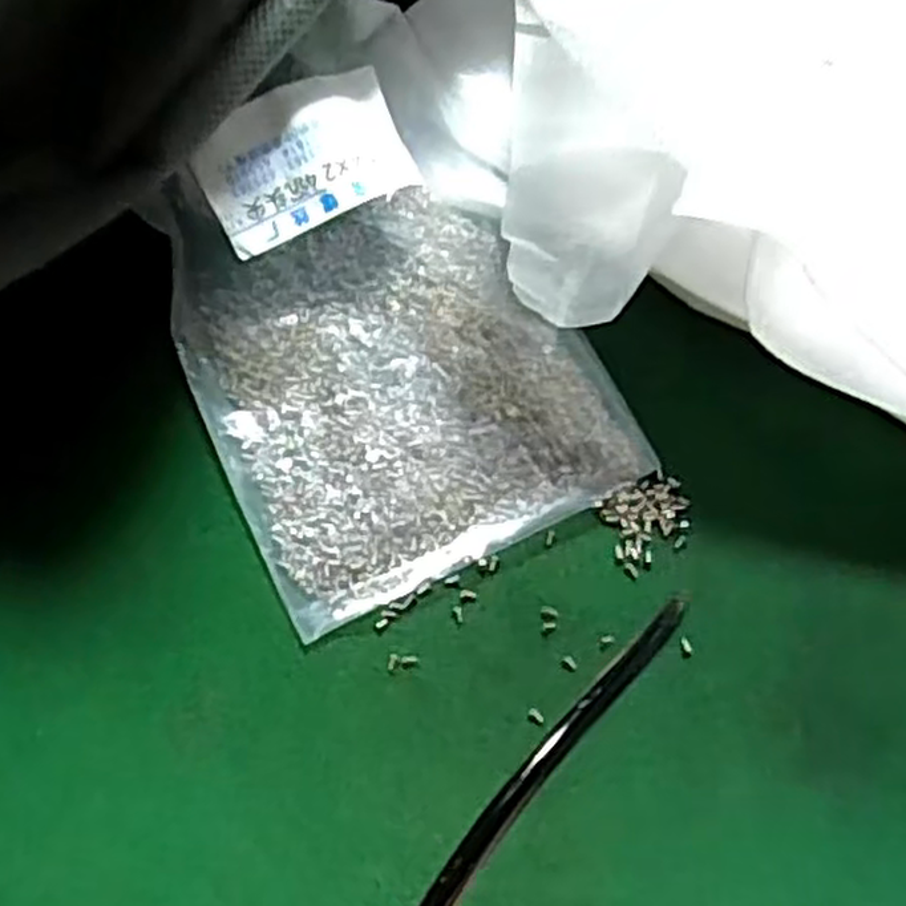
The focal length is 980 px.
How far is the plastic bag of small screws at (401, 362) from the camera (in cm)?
22.4
